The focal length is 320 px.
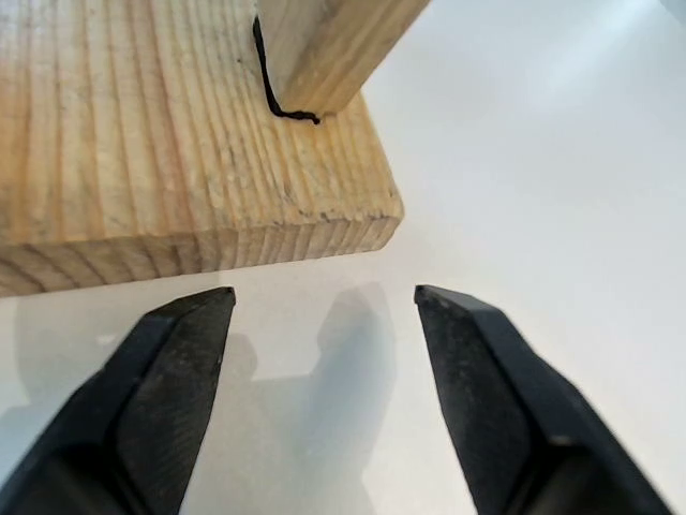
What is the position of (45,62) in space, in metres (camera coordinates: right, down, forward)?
(-0.083, -0.061, 0.091)

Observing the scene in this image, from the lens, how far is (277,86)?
9.9 centimetres

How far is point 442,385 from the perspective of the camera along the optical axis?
3.27 inches

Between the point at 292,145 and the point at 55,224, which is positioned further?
the point at 292,145

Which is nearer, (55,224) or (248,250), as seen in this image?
(55,224)

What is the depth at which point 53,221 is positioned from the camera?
0.077 metres

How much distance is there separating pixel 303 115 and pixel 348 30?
3.4 centimetres

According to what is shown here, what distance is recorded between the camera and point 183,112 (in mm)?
98

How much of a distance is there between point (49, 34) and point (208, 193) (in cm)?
6.9

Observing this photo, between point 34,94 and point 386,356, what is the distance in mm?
131

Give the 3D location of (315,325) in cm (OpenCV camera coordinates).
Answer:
(-0.8, 1.7, 11.5)

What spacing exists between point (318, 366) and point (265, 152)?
0.071 metres

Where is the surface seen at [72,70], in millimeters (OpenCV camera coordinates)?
(-76, -59, 92)

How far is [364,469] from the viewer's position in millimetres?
102

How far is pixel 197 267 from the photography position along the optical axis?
104mm

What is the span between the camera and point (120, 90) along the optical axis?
0.095 metres

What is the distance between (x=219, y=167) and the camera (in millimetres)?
95

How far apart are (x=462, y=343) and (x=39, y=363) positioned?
11.3 cm

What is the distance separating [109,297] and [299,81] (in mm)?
87

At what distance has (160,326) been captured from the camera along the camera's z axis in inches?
2.65
